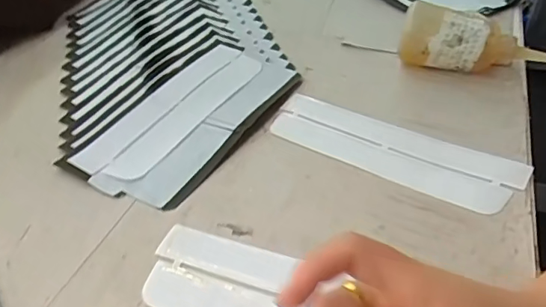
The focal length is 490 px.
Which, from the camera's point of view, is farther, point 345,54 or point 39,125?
point 345,54

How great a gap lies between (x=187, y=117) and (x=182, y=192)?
9.3cm

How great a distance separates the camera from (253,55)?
1.869ft

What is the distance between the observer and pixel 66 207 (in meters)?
0.398

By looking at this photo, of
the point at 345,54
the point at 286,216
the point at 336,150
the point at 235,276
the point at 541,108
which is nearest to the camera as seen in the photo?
the point at 235,276

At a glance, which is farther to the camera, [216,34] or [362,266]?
[216,34]

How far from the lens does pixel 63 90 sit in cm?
52.7

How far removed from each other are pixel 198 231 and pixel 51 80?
0.288 meters

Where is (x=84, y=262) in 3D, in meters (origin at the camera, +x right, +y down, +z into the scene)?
(-0.137, 0.079, 0.357)

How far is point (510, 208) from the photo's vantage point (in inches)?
14.72

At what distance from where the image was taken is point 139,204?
1.311ft

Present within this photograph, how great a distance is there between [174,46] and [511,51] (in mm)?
366

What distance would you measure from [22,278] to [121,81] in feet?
0.817

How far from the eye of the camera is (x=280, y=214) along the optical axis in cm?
38.1

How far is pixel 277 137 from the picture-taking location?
1.508 feet

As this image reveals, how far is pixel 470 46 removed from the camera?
49.2cm

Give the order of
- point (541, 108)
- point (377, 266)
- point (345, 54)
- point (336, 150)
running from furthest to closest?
1. point (541, 108)
2. point (345, 54)
3. point (336, 150)
4. point (377, 266)

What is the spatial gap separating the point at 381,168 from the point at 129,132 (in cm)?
23.4

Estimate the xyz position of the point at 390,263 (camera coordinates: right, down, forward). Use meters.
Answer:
(0.050, 0.047, 0.208)

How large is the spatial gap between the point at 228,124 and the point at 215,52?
0.137 m

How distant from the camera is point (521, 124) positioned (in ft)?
1.468

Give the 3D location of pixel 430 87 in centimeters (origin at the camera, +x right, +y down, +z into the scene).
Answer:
(16.6, -6.9, 51.7)

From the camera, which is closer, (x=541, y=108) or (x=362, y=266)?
(x=362, y=266)
